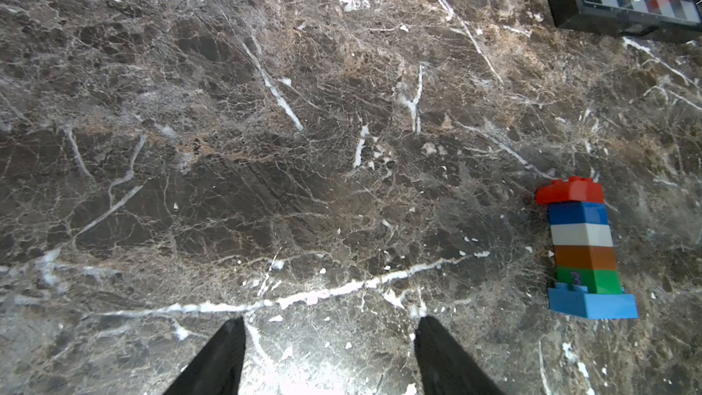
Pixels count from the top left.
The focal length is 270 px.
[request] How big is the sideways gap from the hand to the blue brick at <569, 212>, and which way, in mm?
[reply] Right: 238 mm
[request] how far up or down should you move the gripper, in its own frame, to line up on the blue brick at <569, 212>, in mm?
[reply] Down: 60 mm
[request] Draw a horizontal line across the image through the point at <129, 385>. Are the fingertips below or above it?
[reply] Above
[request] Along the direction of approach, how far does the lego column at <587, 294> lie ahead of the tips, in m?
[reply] ~0.101 m
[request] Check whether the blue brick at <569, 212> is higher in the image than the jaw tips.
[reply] Yes
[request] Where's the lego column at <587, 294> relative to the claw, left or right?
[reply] Right
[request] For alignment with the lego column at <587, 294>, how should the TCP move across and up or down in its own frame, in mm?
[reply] Right: 226 mm, then down: 102 mm
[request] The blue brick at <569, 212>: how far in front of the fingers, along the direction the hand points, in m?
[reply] ~0.157 m
